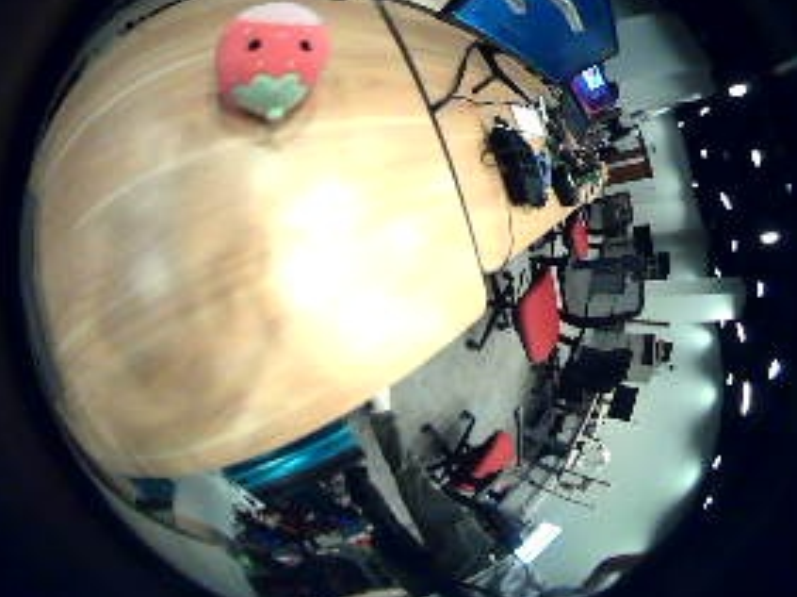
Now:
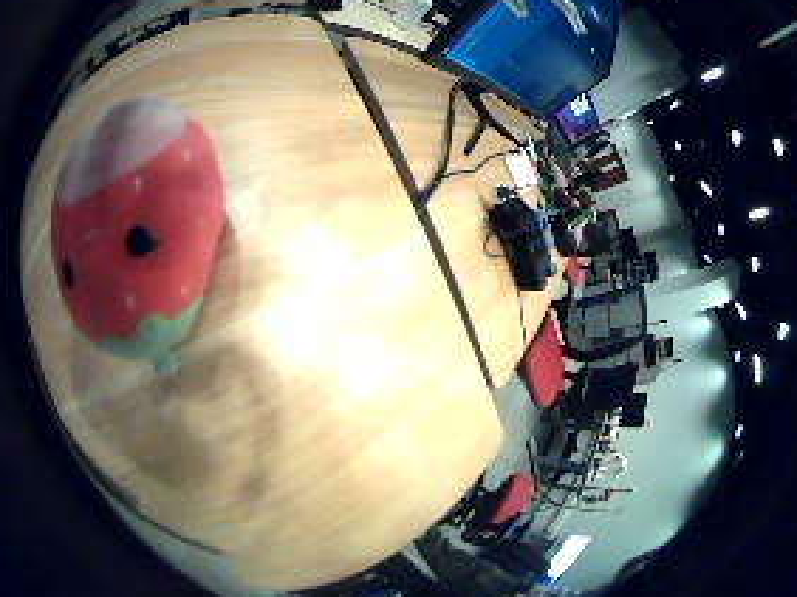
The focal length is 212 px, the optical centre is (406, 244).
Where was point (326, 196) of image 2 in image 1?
[371, 81]
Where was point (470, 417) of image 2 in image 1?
[456, 256]
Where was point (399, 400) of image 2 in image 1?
[402, 204]
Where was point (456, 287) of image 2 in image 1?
[454, 172]
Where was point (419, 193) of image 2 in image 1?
[431, 105]
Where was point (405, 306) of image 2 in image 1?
[413, 149]
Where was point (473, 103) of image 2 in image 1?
[487, 59]
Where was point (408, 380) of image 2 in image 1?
[409, 193]
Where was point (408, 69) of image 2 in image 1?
[430, 26]
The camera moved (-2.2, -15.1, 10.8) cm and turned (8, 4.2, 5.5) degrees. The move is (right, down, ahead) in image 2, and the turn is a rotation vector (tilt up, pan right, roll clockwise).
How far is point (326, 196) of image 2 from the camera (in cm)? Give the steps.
Same point in image 1: (371, 81)
Lens distortion: too large to triangulate
Depth ≈ 17.5 cm
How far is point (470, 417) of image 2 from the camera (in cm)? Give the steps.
Same point in image 1: (456, 256)
Lens distortion: too large to triangulate
Depth ≈ 20.2 cm
